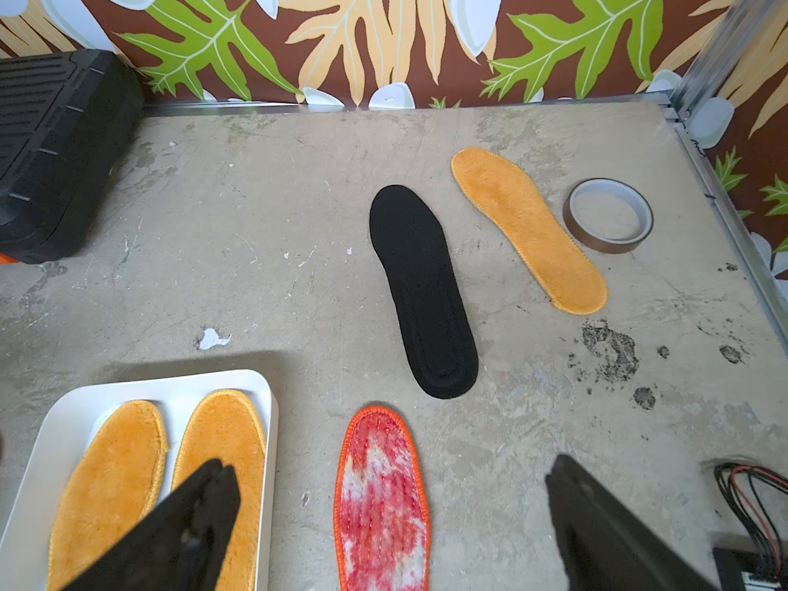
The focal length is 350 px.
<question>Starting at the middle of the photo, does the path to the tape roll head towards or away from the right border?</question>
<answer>towards</answer>
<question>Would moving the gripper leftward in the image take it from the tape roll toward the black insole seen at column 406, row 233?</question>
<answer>yes</answer>
